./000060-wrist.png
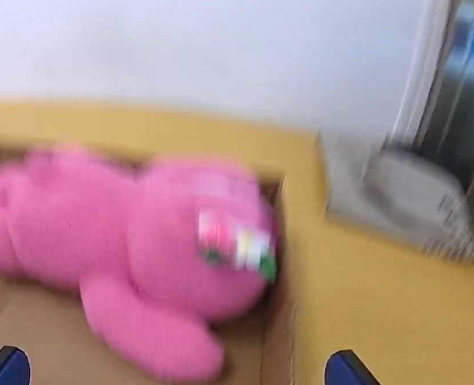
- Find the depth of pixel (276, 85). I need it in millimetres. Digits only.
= 829
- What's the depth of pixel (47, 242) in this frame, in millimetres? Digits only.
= 272
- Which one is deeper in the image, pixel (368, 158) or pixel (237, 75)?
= pixel (237, 75)
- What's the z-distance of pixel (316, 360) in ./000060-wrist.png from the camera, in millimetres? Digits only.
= 312
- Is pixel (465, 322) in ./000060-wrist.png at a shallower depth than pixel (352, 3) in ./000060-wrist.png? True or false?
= True
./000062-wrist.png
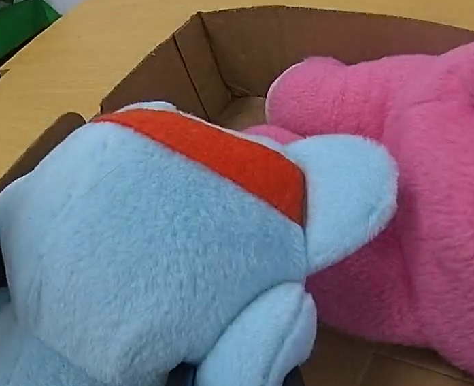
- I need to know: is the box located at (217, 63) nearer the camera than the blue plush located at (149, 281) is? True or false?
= False
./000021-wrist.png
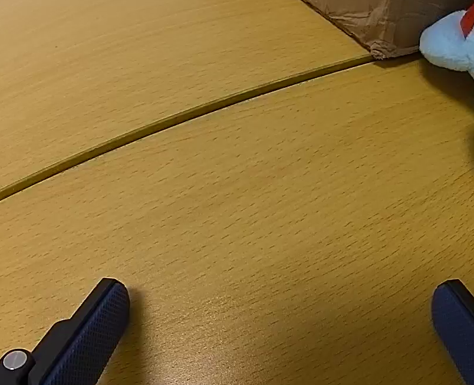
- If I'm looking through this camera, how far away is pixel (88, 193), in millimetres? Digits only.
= 150
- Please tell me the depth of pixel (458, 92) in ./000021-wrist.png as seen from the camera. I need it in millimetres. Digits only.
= 162
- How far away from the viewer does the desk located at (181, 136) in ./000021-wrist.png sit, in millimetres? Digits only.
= 162
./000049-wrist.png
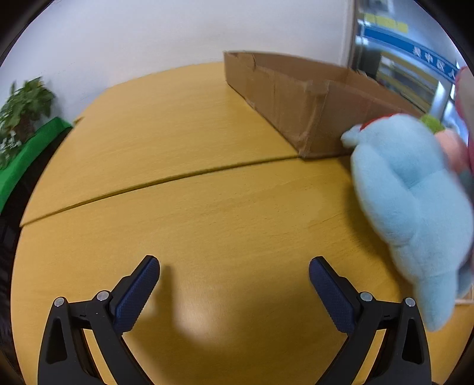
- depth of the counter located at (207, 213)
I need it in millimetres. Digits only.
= 153
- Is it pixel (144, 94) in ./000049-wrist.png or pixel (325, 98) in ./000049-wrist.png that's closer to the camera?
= pixel (325, 98) in ./000049-wrist.png
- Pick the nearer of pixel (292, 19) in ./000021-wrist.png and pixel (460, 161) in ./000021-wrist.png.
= pixel (460, 161) in ./000021-wrist.png
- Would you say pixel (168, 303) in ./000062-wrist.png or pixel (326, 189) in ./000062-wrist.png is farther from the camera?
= pixel (326, 189) in ./000062-wrist.png
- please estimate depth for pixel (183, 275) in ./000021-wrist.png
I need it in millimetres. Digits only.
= 125
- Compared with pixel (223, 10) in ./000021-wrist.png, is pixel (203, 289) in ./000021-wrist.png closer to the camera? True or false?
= True
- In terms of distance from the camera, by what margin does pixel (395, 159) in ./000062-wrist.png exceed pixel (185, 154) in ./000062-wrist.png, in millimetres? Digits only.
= 23
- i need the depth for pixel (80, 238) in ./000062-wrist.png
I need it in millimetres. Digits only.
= 107
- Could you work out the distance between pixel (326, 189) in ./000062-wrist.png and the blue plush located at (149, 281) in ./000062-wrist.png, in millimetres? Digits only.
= 62
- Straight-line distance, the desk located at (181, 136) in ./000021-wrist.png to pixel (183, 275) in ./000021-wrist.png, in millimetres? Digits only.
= 66
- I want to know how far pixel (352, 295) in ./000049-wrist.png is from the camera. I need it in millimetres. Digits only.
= 65
